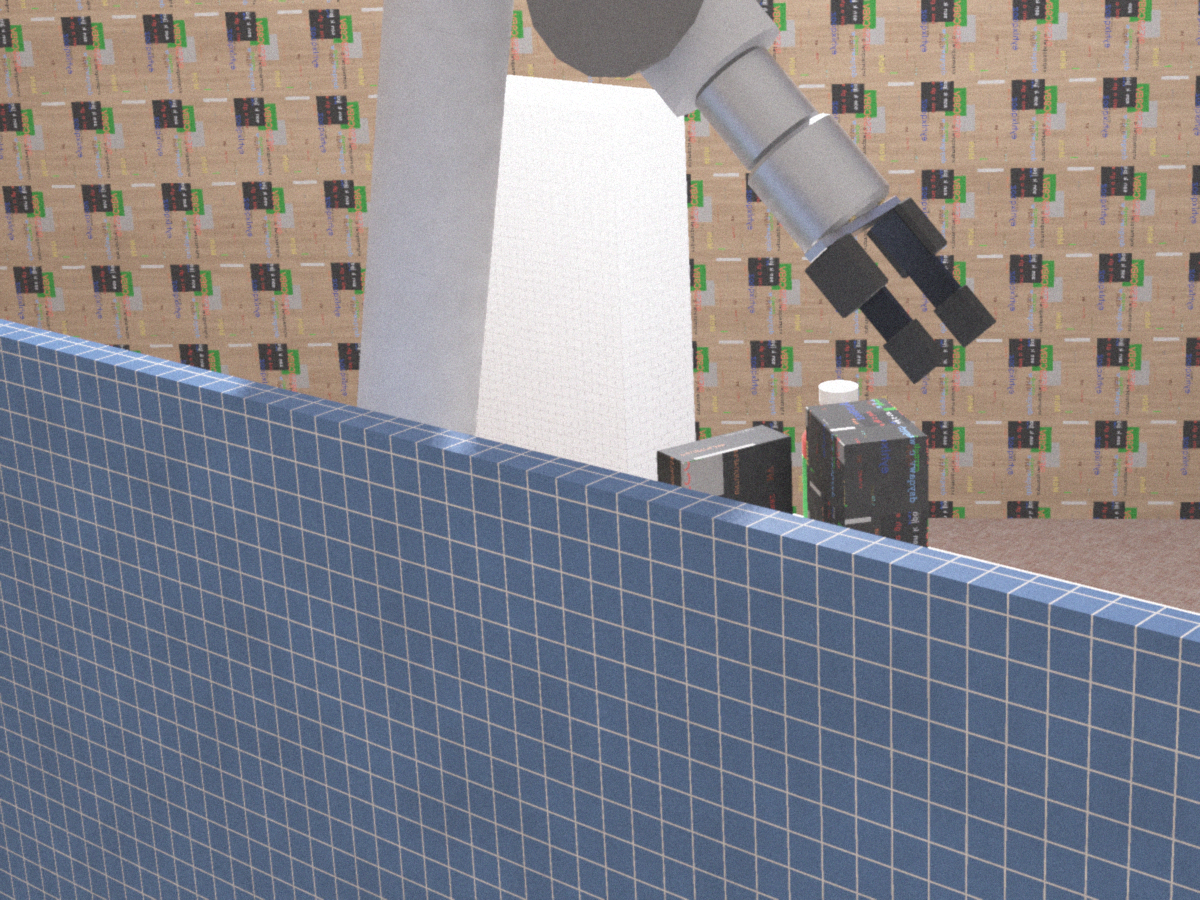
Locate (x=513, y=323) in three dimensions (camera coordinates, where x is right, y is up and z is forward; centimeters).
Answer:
(-10.7, 15.7, 281.2)

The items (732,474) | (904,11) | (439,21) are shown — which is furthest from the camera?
(904,11)

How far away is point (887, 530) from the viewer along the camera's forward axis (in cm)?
157.1

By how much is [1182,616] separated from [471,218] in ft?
2.199

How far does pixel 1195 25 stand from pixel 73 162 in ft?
6.575

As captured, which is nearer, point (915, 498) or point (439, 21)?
point (439, 21)

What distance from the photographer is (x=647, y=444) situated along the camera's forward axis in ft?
9.074

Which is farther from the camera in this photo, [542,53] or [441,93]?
[542,53]

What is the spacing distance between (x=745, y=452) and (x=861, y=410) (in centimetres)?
11.1

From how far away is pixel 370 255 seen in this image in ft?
4.442

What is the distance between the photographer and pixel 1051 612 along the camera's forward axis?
759 millimetres

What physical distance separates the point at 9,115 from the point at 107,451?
3202mm

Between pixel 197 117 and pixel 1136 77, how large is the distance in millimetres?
1656

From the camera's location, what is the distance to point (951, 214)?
3.957 meters

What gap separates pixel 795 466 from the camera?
13.607 feet

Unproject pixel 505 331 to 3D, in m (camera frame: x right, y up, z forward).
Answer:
(-0.118, 0.148, 2.825)

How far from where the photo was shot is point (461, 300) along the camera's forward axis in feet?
4.420

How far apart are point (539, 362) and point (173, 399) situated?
5.708ft

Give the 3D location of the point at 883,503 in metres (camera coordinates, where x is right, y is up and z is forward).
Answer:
(0.196, -0.037, 1.565)

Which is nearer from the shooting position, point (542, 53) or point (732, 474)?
point (732, 474)

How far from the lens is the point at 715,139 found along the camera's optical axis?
397.4 cm

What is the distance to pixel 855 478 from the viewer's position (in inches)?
61.20

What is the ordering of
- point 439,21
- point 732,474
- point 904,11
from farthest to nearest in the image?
point 904,11 → point 732,474 → point 439,21
